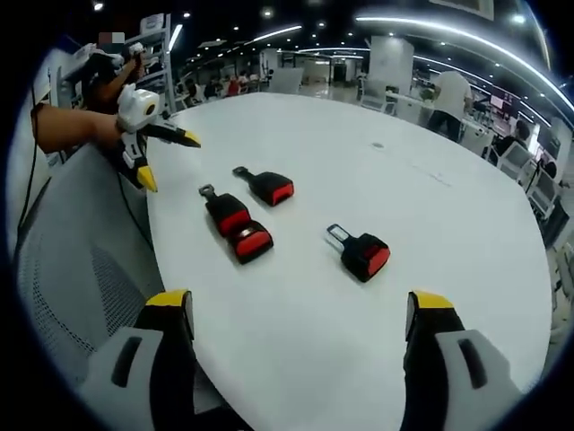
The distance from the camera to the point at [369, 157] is 51 cm.
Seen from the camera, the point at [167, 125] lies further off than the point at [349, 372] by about 14 cm.
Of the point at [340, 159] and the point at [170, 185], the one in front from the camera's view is the point at [170, 185].
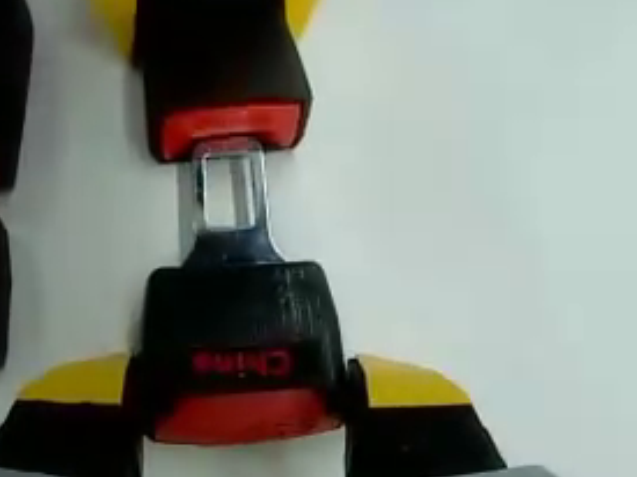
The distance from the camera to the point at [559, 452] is 15 cm.
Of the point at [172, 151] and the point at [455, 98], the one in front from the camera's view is the point at [172, 151].
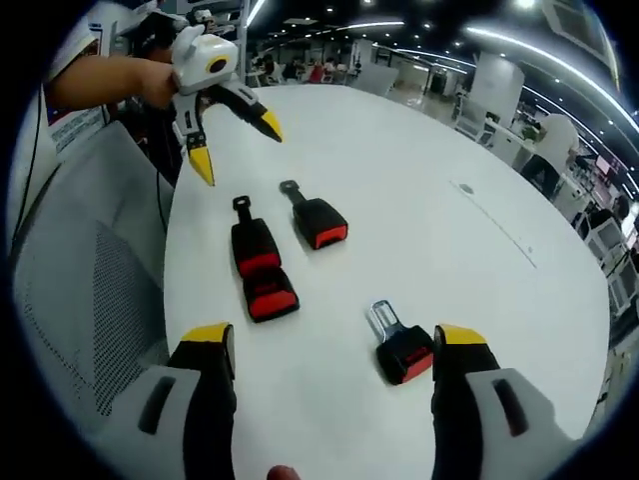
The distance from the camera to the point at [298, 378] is 17 cm.
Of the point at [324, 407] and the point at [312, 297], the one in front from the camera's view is the point at [324, 407].
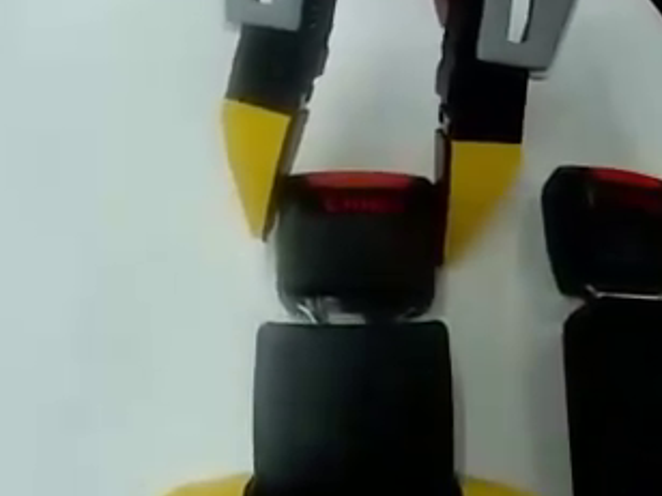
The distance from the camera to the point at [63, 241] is 17 cm.
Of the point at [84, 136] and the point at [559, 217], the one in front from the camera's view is the point at [559, 217].
